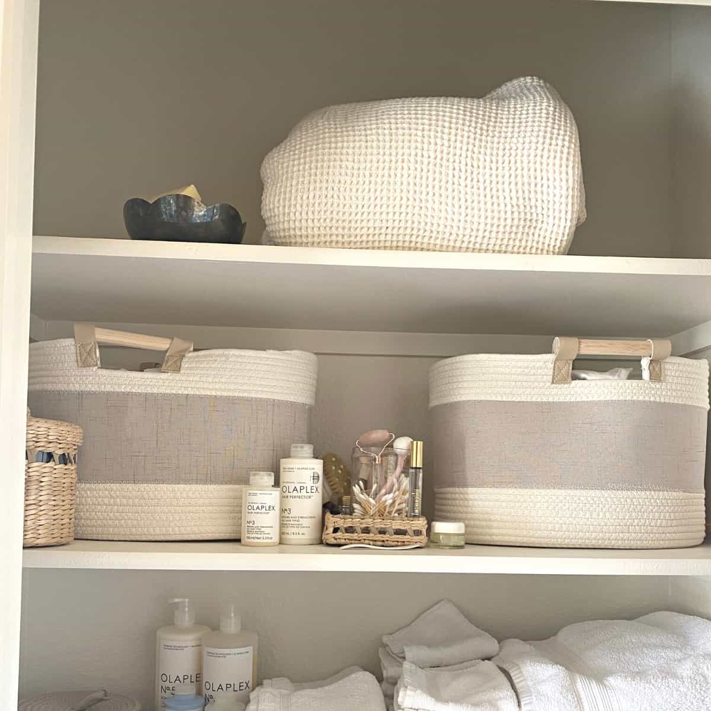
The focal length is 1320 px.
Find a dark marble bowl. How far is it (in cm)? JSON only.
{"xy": [182, 221], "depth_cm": 210.6}
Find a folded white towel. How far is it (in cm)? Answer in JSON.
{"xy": [440, 639], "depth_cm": 249.7}
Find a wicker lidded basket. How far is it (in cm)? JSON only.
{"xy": [50, 480], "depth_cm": 203.3}
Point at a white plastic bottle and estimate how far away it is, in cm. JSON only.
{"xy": [301, 496], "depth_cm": 218.1}
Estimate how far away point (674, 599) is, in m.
2.543
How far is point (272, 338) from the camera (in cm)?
256.6
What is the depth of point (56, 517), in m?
2.058
